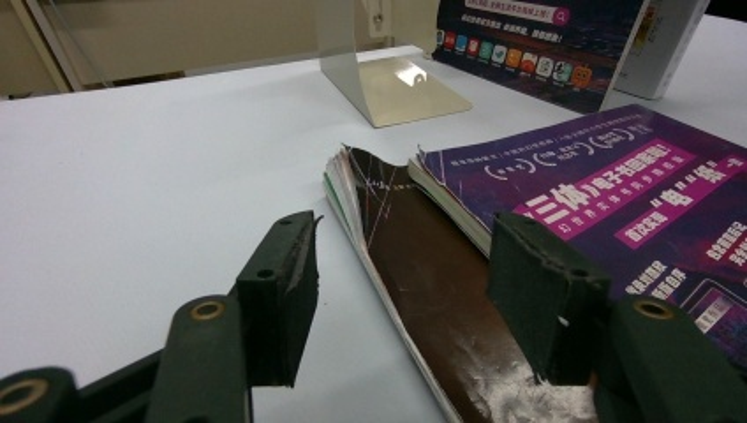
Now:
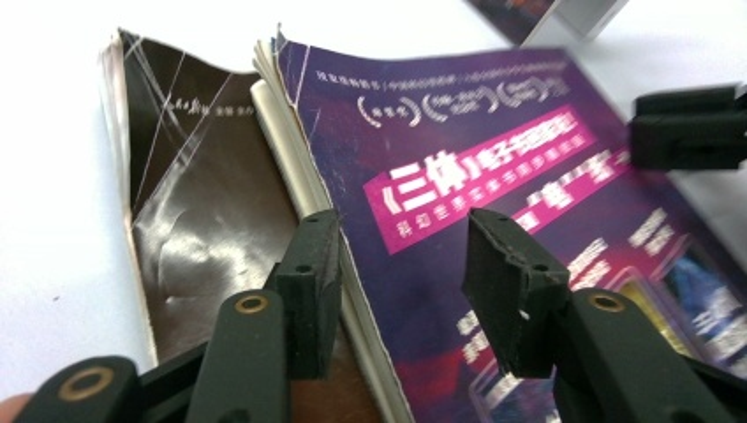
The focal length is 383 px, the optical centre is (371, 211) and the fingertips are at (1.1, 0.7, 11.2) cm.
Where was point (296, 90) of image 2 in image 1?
[441, 175]
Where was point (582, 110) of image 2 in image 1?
[670, 139]
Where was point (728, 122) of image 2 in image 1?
out of view
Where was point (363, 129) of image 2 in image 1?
[495, 183]
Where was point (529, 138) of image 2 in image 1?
[632, 164]
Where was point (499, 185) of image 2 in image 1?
[620, 198]
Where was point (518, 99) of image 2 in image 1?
[610, 143]
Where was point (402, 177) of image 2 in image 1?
[536, 204]
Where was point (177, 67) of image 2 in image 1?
[369, 163]
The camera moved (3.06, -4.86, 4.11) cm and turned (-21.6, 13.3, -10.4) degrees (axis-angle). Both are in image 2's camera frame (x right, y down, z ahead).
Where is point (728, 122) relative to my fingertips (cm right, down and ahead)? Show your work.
Same point in image 1: out of view, so can't triangulate
Depth ≈ 15.0 cm
Right of the camera = (x - centre x) × depth / focal length = (728 - 371) × 15.0 / 383 = 14.0 cm
Down from the camera = (y - centre y) × depth / focal length = (122 - 211) × 15.0 / 383 = -3.5 cm
From the fingertips = (right, down, depth) - fingertips = (14.0, -3.5, 15.0) - (1.1, 0.7, 11.2) = (12.9, -4.2, 3.8) cm
If I closed now, would that point be between the fingertips? no
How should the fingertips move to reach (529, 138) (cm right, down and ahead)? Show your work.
Same point in image 1: (632, 164)
Lens distortion: small
Without the rotation = (632, 164) rotated by (21.6, -13.3, 10.4) degrees = (552, 61)
Parallax in y = 61 - 138 = -77 px
Pixels from centre = 61 - 211 = -150 px
Depth = (focal length × move down - pixels from centre × move ahead) / parallax = (383 × (-4.86) - (-150) × 4.11) / (-77) = (-1861.38 - (-616.5)) / (-77) = -1244.88 / (-77) = 16.2 cm
Right of the camera = (x - centre x) × depth / focal length = (529 - 371) × 16.2 / 383 = 6.7 cm
Down from the camera = (y - centre y) × depth / focal length = (138 - 211) × 16.2 / 383 = -3.1 cm
From the fingertips = (right, down, depth) - fingertips = (6.7, -3.1, 16.2) - (1.1, 0.7, 11.2) = (5.6, -3.8, 5.0) cm
If I closed now, would that point be between the fingertips? no
